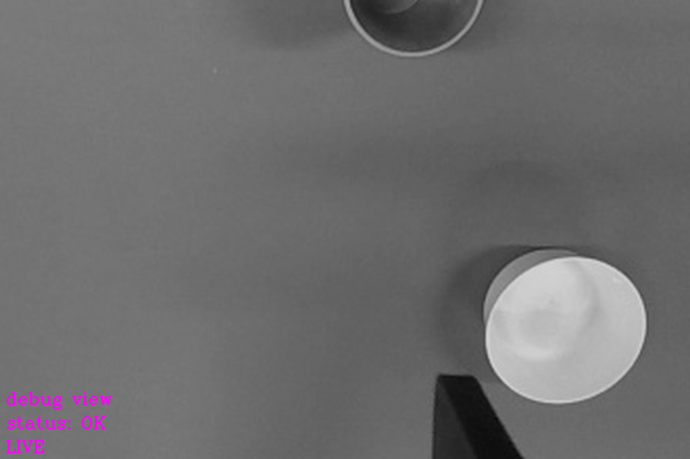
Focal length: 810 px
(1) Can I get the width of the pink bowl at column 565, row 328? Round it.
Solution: I'd estimate 12 cm.
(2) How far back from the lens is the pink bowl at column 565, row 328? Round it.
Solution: Close to 63 cm.
